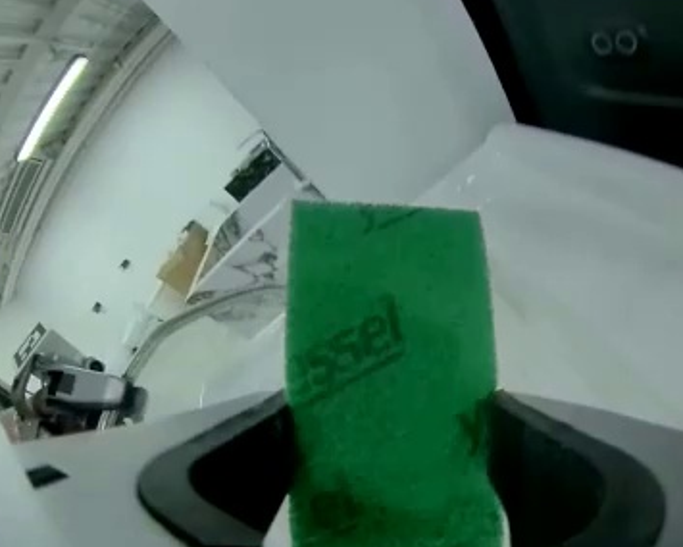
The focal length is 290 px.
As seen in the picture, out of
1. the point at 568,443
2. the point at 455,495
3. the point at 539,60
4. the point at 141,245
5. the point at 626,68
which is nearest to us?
the point at 568,443

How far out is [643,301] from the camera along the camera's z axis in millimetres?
109

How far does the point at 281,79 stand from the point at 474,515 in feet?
1.040

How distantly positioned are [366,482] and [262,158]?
143.8 centimetres

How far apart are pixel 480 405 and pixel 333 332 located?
0.192 ft

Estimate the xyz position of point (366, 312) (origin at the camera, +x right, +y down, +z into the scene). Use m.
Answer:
(0.008, 0.014, 0.098)

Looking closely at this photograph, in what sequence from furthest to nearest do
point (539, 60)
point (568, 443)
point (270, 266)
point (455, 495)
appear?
point (270, 266)
point (539, 60)
point (455, 495)
point (568, 443)

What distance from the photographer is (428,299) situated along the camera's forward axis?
9.6 cm

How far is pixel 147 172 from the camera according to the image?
3.323 meters

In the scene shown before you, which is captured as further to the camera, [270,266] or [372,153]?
[270,266]

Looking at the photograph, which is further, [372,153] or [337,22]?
[372,153]

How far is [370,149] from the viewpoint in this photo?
27.6 cm

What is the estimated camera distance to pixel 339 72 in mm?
232

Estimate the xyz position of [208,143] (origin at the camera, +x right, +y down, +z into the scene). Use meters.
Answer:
(-1.646, -1.532, 3.236)

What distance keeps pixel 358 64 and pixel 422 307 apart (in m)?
0.244

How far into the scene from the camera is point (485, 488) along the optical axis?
87mm

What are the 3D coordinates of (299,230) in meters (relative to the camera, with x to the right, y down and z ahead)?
(-0.015, -0.015, 0.104)

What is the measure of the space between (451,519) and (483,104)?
35.1 centimetres

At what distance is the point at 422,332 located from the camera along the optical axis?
0.315 ft

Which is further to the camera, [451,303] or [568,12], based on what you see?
[568,12]

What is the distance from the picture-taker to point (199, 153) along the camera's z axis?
129.28 inches

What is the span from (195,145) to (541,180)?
391.6 centimetres

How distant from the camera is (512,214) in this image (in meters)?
0.207
